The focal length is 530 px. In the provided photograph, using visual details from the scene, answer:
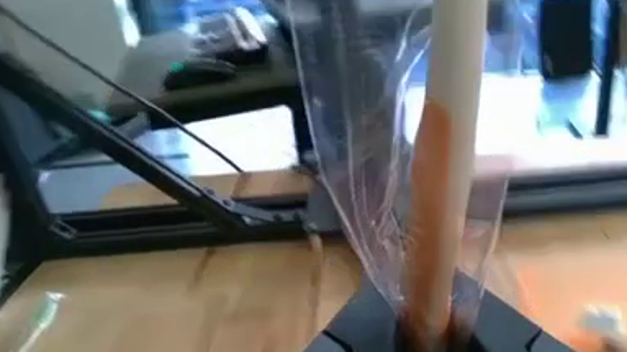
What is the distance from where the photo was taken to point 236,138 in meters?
1.043

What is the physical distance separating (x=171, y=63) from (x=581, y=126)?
7.748 feet

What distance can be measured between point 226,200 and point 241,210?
1.9cm

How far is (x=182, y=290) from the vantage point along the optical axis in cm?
52.1

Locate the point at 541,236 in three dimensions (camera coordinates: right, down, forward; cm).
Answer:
(22.9, 6.1, 50.8)

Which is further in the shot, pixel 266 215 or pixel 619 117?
pixel 619 117

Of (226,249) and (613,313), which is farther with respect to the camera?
(226,249)

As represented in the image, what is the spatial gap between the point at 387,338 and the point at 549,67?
3480 millimetres

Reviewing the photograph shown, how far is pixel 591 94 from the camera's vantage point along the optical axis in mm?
3012

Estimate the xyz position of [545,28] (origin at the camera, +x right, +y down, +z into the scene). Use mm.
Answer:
(1403, -889, 3076)

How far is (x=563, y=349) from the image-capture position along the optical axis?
0.064m

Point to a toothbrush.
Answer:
(436, 146)

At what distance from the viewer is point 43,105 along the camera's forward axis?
535 millimetres

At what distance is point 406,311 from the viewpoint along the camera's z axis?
0.260ft

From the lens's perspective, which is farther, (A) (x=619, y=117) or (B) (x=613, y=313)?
(A) (x=619, y=117)

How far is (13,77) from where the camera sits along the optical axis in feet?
1.724

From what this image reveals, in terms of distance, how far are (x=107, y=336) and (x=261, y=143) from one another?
61.8cm

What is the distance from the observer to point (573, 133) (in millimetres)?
2648
